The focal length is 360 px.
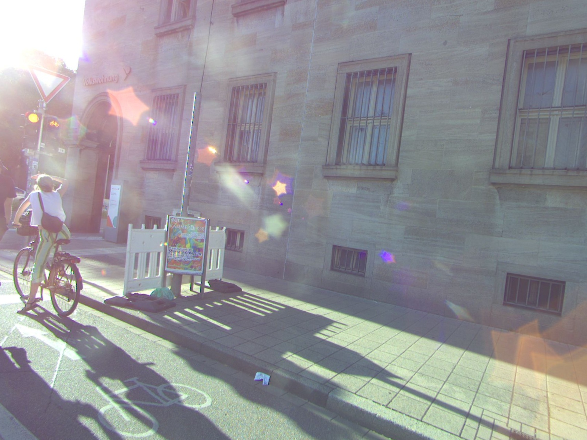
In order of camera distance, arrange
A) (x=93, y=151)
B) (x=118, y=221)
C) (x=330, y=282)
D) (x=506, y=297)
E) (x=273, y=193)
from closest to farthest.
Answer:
(x=506, y=297), (x=330, y=282), (x=273, y=193), (x=118, y=221), (x=93, y=151)

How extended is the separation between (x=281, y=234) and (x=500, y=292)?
4691 mm

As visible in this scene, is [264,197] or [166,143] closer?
[264,197]

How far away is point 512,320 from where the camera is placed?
5.70m

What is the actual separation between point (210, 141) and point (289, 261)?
4.10m

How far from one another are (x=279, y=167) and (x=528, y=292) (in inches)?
224

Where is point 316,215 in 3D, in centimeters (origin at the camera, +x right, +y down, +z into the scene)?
(53, -10, 802)

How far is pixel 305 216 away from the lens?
8179 millimetres

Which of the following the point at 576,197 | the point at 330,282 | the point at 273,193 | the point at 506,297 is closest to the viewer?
the point at 576,197

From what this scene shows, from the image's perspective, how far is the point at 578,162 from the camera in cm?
560

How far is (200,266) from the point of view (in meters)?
5.92

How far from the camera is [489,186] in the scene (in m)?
6.07

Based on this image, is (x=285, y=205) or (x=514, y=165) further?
(x=285, y=205)

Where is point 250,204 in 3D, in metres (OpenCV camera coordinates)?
(-1.06, -0.38, 9.13)

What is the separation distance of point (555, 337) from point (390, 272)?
2817 millimetres

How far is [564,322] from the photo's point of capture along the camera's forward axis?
5.26 meters

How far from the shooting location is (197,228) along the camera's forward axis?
590cm

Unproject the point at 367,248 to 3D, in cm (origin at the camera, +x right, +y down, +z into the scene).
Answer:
(151, 55, 726)

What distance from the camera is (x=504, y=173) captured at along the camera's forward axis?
19.2 feet

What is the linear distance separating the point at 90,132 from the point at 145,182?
460cm

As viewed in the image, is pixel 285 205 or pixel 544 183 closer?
pixel 544 183

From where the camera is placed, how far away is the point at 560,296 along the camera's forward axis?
17.9ft

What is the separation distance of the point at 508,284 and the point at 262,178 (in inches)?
226
